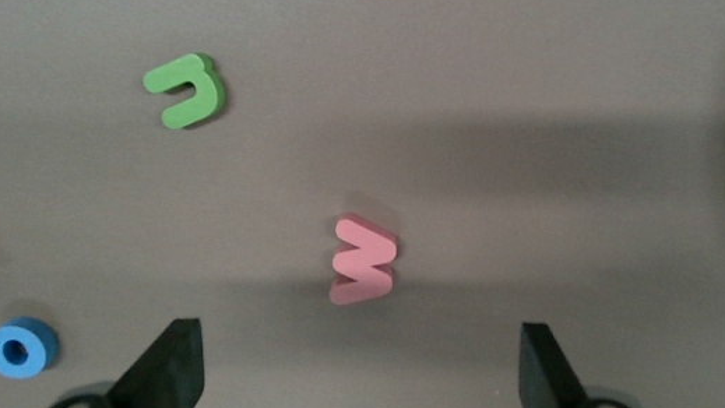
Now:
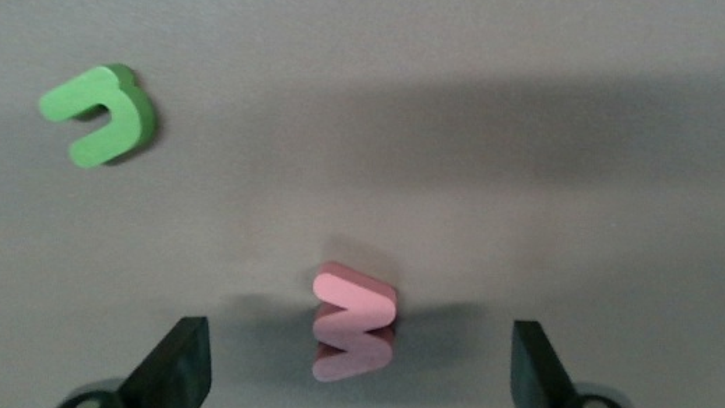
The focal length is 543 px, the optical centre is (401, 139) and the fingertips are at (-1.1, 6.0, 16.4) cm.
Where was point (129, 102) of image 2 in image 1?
[210, 82]
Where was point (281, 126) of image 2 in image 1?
[320, 107]
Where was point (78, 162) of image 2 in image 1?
[167, 124]
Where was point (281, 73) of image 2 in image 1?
[323, 67]
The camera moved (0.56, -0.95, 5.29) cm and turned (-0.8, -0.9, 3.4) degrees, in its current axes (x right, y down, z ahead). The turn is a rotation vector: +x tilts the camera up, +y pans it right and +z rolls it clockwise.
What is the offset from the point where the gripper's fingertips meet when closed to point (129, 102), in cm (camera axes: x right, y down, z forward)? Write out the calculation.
In image 1: (210, 82)
Lens distortion: small
Corrected for the turn = (210, 82) rotated by (0.8, 0.9, -3.4) degrees = (216, 86)
Shift in x = 216 - 129 = 87 px
Pixels from centre = 216 - 401 = -185 px
Depth = (focal length * move right - pixels from centre * move ahead) / shift = (543 * 0.56 - (-185) * 5.29) / 87 = (304.08 - (-978.65)) / 87 = 1282.73 / 87 = 14.7 cm
Right of the camera = (x - centre x) * depth / focal length = (129 - 401) * 14.7 / 543 = -7.4 cm
Down from the camera = (y - centre y) * depth / focal length = (102 - 139) * 14.7 / 543 = -1.0 cm
Offset = (right, down, depth) - fingertips = (-7.4, -1.0, 14.7) - (-1.1, 6.0, 16.4) = (-6.3, -7.0, -1.7) cm
Would closing now pinch that exact spot? no
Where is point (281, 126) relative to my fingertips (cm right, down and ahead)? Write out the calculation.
In image 1: (320, 107)
Lens distortion: small
Corrected for the turn = (320, 107) rotated by (0.8, 0.9, -3.4) degrees = (327, 104)
Shift in x = 327 - 281 = 46 px
Pixels from centre = 327 - 401 = -74 px
Depth = (focal length * move right - pixels from centre * move ahead) / shift = (543 * 0.56 - (-74) * 5.29) / 46 = (304.08 - (-391.46)) / 46 = 695.54 / 46 = 15.1 cm
Right of the camera = (x - centre x) * depth / focal length = (281 - 401) * 15.1 / 543 = -3.3 cm
Down from the camera = (y - centre y) * depth / focal length = (126 - 139) * 15.1 / 543 = -0.4 cm
Offset = (right, down, depth) - fingertips = (-3.3, -0.4, 15.1) - (-1.1, 6.0, 16.4) = (-2.2, -6.4, -1.3) cm
Would closing now pinch that exact spot? no
